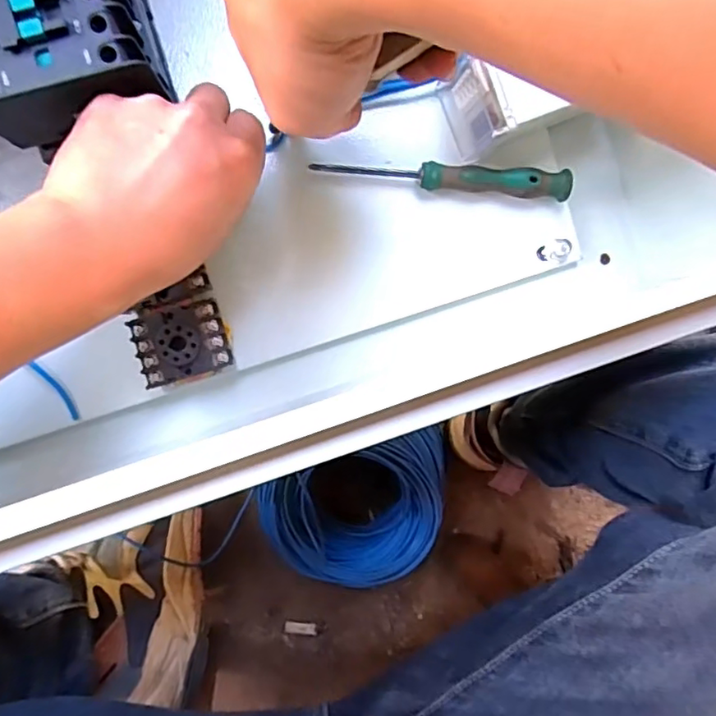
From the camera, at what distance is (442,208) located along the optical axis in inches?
14.49

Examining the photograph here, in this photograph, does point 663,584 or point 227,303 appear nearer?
point 663,584

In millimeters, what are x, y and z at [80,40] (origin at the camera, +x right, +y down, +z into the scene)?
(-119, -136, 247)

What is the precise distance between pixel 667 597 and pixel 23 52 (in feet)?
1.177

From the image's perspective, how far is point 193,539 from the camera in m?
0.564

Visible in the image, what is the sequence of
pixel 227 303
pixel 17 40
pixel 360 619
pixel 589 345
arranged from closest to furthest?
pixel 589 345 → pixel 17 40 → pixel 227 303 → pixel 360 619

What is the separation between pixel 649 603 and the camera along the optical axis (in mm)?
250

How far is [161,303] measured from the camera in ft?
1.086

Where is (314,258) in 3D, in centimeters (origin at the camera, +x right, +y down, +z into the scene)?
(-2.7, -6.2, 36.1)

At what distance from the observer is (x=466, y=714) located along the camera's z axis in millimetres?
303

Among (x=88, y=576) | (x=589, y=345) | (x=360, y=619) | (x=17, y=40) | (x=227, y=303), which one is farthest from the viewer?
(x=360, y=619)

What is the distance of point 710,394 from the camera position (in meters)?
0.328

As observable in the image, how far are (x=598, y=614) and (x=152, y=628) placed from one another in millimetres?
377

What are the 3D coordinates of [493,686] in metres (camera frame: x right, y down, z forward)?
(0.069, 0.169, 0.297)

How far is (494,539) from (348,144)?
1.662 feet

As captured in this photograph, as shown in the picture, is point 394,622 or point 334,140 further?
point 394,622

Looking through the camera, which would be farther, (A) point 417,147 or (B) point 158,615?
(B) point 158,615

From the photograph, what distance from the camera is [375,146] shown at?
0.360m

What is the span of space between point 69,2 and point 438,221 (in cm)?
22.2

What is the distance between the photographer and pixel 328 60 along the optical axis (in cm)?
17.7

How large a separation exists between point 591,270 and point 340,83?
25.9 centimetres

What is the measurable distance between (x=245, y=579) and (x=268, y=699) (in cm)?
13.2

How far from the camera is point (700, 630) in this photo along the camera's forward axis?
237 mm
